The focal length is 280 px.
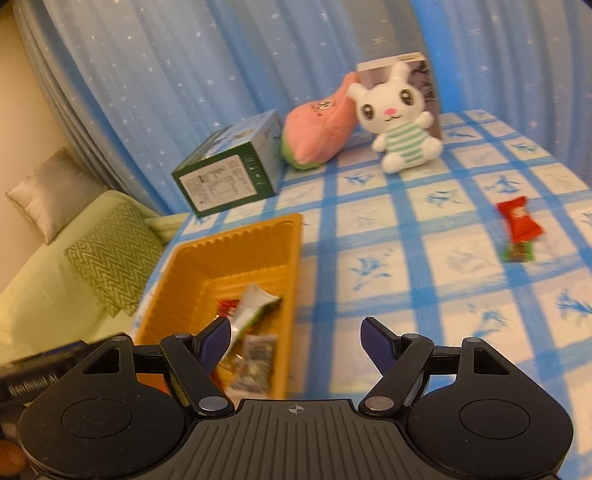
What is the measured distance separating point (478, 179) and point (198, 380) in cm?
47.5

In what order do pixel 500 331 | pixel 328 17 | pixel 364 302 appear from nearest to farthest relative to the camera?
1. pixel 500 331
2. pixel 364 302
3. pixel 328 17

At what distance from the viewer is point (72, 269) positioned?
96.3 centimetres

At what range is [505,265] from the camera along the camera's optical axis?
10.38 inches

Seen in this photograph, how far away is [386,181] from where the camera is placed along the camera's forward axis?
473 millimetres

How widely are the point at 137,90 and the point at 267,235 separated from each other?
1.026 m

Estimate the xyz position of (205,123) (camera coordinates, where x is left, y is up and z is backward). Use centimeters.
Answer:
(32.8, 42.8, -93.7)

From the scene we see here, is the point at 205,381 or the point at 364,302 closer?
the point at 205,381

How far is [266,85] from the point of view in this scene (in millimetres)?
796

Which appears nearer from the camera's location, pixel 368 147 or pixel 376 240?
pixel 376 240

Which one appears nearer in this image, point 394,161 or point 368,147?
point 394,161

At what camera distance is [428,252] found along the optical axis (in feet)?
1.074

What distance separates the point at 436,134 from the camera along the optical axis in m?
0.493

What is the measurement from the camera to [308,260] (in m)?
0.399

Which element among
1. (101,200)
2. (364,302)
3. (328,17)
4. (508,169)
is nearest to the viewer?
(364,302)

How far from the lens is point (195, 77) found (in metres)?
0.789

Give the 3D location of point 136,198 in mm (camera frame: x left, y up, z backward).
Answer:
(851, 232, -1334)

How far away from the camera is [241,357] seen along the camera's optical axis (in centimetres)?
28.1

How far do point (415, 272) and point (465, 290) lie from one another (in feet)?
0.221

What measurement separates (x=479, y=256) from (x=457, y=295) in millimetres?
65

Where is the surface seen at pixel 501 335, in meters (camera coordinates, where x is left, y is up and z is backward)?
(-0.202, -0.090, -0.212)

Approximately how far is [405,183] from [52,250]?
4.495ft

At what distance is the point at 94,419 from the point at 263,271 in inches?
14.71
